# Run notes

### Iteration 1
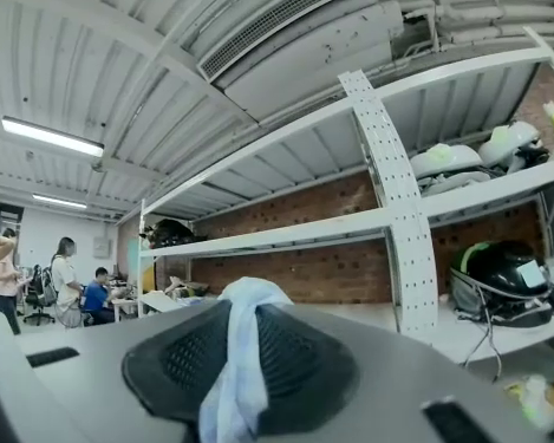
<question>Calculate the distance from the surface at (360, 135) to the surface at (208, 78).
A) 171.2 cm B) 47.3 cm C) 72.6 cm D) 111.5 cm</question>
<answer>D</answer>
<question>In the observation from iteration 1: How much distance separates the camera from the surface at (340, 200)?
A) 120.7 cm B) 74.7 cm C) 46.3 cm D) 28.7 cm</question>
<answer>A</answer>

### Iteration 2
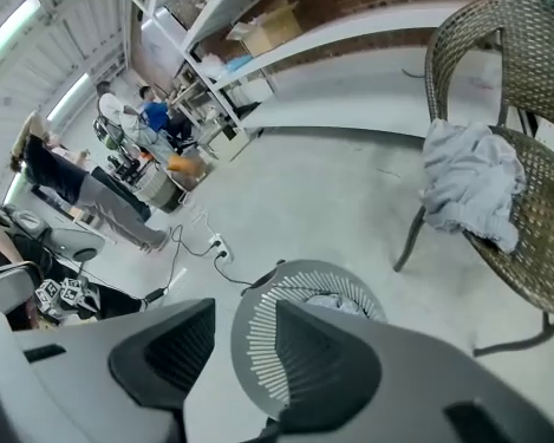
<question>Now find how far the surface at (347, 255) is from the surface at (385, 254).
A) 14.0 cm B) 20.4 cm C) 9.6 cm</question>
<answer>A</answer>
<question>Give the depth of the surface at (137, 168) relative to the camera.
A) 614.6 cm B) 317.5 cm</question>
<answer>B</answer>
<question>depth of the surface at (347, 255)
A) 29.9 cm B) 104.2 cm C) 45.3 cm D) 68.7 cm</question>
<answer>D</answer>
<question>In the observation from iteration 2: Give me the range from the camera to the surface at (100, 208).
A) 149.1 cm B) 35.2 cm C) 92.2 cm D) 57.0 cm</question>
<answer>C</answer>
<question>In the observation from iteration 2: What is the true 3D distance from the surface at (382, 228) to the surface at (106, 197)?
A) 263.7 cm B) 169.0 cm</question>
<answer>B</answer>
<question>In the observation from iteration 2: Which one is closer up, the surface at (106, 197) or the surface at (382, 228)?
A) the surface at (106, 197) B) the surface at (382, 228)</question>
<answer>B</answer>
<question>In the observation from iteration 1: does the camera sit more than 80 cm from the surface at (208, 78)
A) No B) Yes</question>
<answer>B</answer>
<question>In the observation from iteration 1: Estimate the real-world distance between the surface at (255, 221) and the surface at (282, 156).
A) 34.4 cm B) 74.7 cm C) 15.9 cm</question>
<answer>B</answer>
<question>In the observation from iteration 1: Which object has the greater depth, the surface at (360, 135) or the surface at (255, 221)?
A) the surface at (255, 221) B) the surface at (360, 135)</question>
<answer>A</answer>
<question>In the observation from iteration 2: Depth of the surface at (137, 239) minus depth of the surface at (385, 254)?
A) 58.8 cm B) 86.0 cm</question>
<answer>A</answer>
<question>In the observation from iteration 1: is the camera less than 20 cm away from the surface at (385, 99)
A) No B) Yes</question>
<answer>A</answer>
